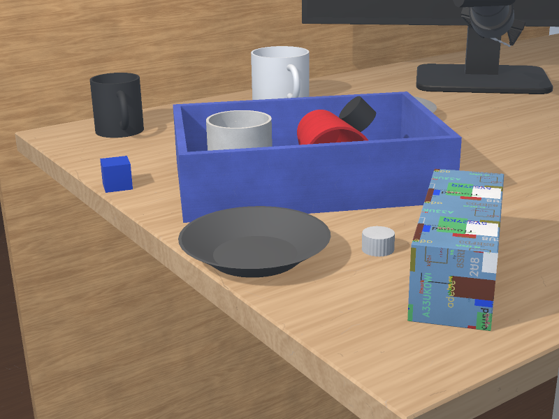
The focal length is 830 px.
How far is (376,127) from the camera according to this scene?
1.06m

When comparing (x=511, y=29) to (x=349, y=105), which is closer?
(x=349, y=105)

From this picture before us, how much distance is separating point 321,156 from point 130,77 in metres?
0.43

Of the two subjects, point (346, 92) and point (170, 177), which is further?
point (346, 92)

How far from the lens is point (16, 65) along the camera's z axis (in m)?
1.24

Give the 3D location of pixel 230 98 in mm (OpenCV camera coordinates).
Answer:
(-80, -179, 1335)

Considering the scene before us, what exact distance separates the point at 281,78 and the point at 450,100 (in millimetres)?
272

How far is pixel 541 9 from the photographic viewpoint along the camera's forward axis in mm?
1353

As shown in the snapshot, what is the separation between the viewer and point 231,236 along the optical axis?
2.691 ft

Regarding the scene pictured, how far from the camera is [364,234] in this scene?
0.79m

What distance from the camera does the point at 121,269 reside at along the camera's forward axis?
57.08 inches

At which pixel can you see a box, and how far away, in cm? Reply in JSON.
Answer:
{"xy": [456, 251], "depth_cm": 63.8}

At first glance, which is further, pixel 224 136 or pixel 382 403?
pixel 224 136

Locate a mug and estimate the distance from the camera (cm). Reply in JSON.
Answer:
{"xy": [280, 72], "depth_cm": 125.1}

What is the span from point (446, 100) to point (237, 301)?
2.309 feet

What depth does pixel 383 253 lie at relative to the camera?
0.78m

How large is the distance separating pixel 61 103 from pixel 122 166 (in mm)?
399

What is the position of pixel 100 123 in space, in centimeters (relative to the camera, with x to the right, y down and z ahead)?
(-24.8, -12.0, 114.8)

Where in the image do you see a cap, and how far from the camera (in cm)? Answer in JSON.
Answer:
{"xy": [358, 114], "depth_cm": 95.6}

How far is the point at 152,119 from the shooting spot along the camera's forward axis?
1.23 metres
